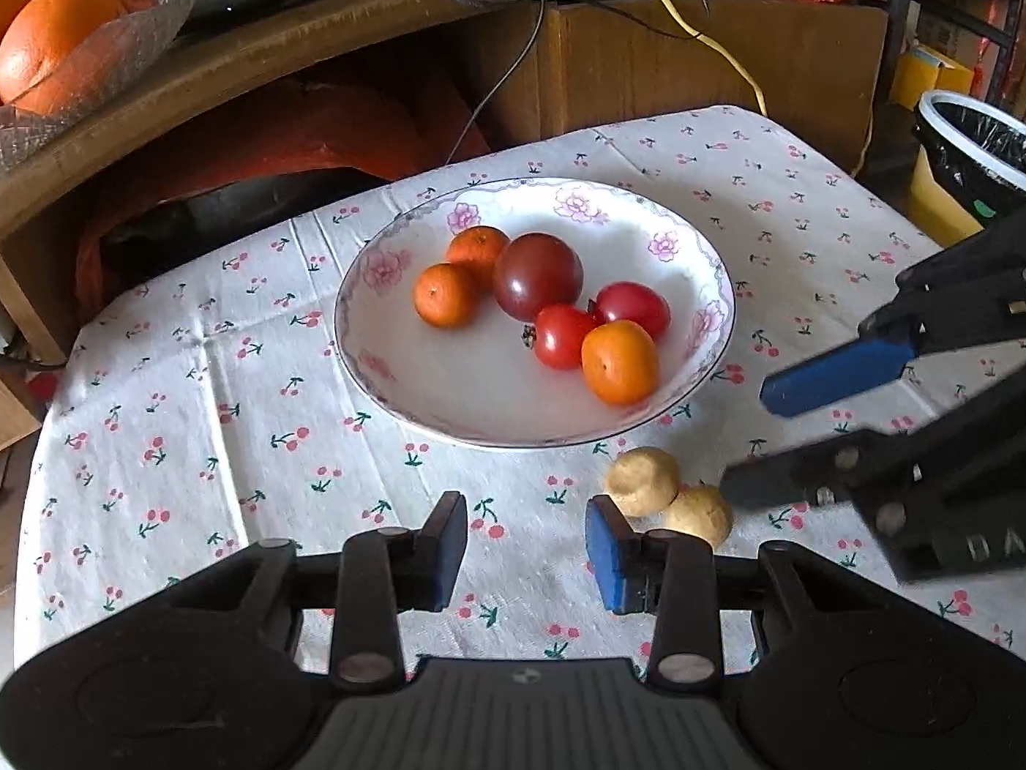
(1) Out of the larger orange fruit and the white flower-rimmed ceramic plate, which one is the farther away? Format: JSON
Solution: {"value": "white flower-rimmed ceramic plate"}
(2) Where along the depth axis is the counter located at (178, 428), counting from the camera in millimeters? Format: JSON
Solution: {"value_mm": 236}
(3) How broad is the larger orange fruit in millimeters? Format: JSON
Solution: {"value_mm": 31}
